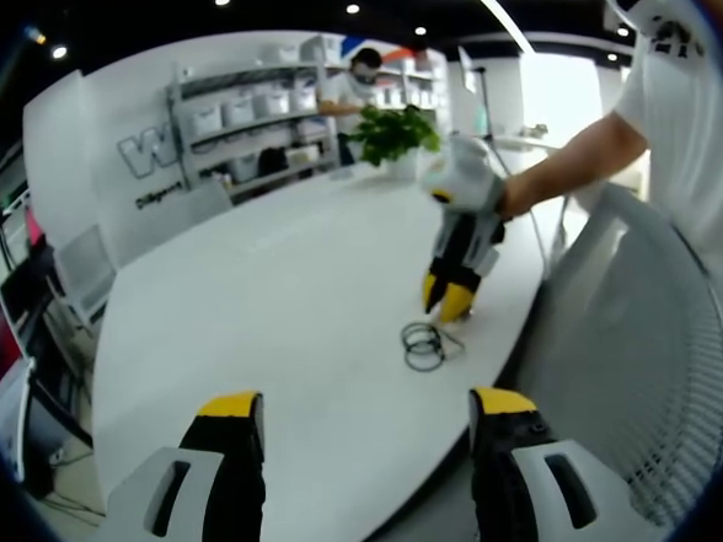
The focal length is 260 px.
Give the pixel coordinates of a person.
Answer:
(359, 74)

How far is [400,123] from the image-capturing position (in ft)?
2.735

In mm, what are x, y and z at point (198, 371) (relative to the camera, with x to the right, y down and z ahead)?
(-221, 137, 286)

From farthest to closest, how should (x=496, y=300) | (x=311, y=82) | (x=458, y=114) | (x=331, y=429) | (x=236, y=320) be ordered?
1. (x=458, y=114)
2. (x=311, y=82)
3. (x=236, y=320)
4. (x=496, y=300)
5. (x=331, y=429)

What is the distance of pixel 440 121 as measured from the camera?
3.884 meters

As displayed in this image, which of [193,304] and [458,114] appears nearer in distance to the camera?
[193,304]

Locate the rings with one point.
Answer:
(424,343)

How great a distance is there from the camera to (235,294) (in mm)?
442

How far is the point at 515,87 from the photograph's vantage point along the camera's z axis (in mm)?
3410

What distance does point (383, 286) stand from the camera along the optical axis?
39.6cm

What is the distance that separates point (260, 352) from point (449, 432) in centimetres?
24.4

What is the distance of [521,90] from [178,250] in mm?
5590

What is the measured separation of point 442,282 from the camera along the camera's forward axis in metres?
0.302

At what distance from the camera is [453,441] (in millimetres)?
182

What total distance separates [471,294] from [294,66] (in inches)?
104.64

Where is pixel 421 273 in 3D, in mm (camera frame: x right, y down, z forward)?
(95, 4, 411)

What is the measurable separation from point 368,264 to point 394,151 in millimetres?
612

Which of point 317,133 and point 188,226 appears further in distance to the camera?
point 317,133

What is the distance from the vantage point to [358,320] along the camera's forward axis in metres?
0.341
